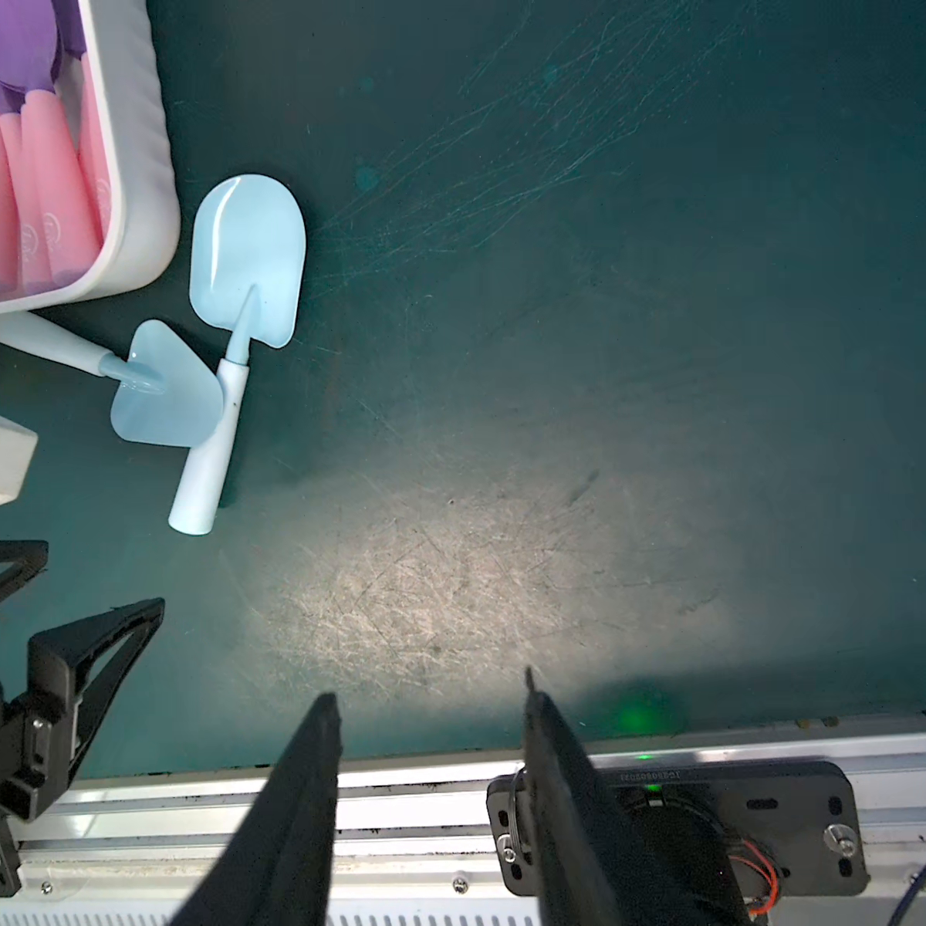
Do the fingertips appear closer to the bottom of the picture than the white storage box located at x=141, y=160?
yes
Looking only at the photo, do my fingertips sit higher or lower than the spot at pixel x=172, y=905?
higher
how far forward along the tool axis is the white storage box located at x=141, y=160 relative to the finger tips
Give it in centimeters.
24.1 cm
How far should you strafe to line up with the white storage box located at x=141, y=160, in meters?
left by 0.148 m
